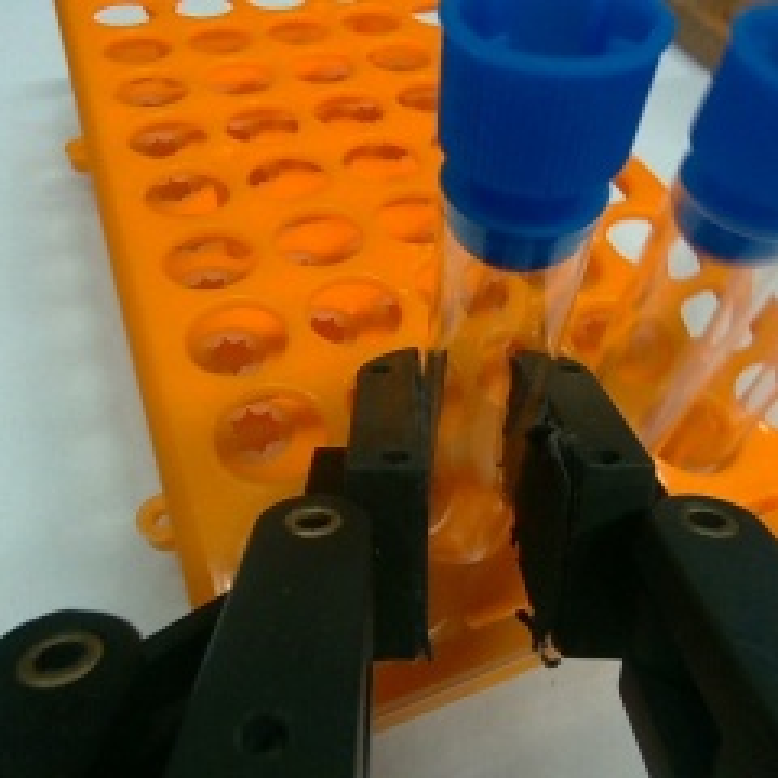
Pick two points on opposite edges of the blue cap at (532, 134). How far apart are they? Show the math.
Real span ~ 1.5 cm
Endpoints: (439, 134), (633, 134)
Span in pixels = 633 - 439 = 194 px
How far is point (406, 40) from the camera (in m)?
0.204
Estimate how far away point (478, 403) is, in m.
0.078
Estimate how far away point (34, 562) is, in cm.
15.2
